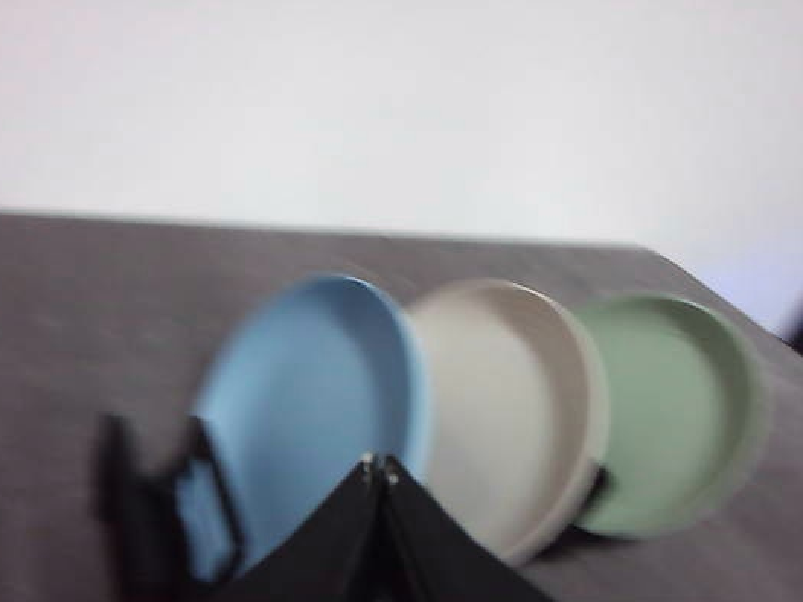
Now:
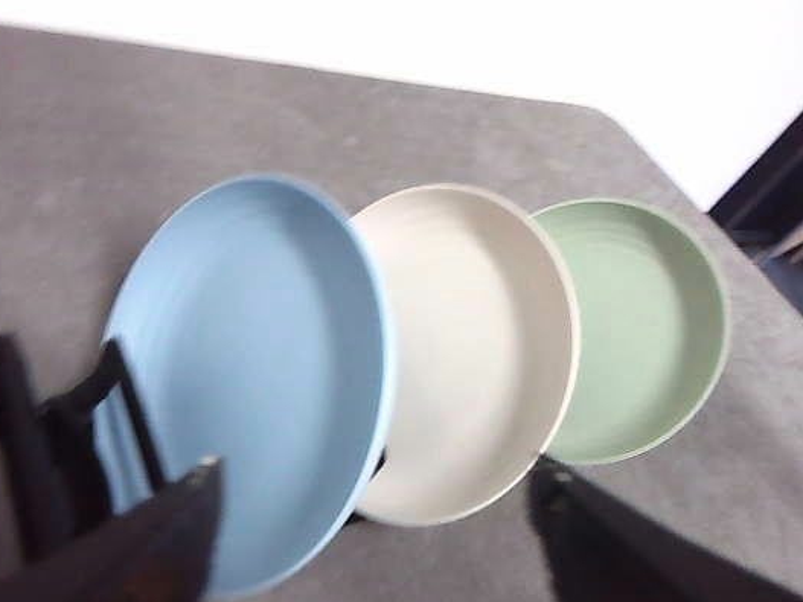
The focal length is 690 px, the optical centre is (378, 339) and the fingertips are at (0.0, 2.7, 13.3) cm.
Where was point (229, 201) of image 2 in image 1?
[292, 302]
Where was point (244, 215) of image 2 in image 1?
[305, 312]
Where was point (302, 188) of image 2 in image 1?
[351, 279]
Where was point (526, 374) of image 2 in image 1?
[561, 431]
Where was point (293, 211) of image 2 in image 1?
[344, 302]
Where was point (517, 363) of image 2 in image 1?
[552, 423]
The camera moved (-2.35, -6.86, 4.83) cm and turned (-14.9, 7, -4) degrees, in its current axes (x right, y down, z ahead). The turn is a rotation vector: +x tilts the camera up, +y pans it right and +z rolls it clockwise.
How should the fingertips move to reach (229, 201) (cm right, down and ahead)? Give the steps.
Same point in image 1: (292, 302)
Lens distortion: small
Without the rotation = (292, 302) rotated by (14.9, -7, 4) degrees = (207, 102)
Disparity in y = 102 - 201 = -99 px
Pixels from centre = 102 - 339 = -237 px
Depth = (focal length * move down - pixels from centre * move ahead) / disparity = (690 * (-6.86) - (-237) * 4.83) / (-99) = (-4733.4 - (-1144.71)) / (-99) = -3588.69 / (-99) = 36.2 cm
Right of the camera = (x - centre x) * depth / focal length = (229 - 378) * 36.2 / 690 = -7.8 cm
Down from the camera = (y - centre y) * depth / focal length = (201 - 339) * 36.2 / 690 = -7.2 cm
Offset = (right, down, depth) - fingertips = (-7.8, -7.2, 36.2) - (0.0, 2.7, 13.3) = (-7.8, -9.9, 22.9) cm
Between the fingers? no
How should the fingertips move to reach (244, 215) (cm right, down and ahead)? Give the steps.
Same point in image 1: (305, 312)
Lens distortion: small
Without the rotation = (305, 312) rotated by (14.9, -7, 4) degrees = (221, 115)
Disparity in y = 115 - 215 = -100 px
Pixels from centre = 115 - 339 = -224 px
Depth = (focal length * move down - pixels from centre * move ahead) / disparity = (690 * (-6.86) - (-224) * 4.83) / (-100) = (-4733.4 - (-1081.92)) / (-100) = -3651.48 / (-100) = 36.5 cm
Right of the camera = (x - centre x) * depth / focal length = (244 - 378) * 36.5 / 690 = -7.1 cm
Down from the camera = (y - centre y) * depth / focal length = (215 - 339) * 36.5 / 690 = -6.6 cm
Offset = (right, down, depth) - fingertips = (-7.1, -6.6, 36.5) - (0.0, 2.7, 13.3) = (-7.1, -9.3, 23.2) cm
Between the fingers? no
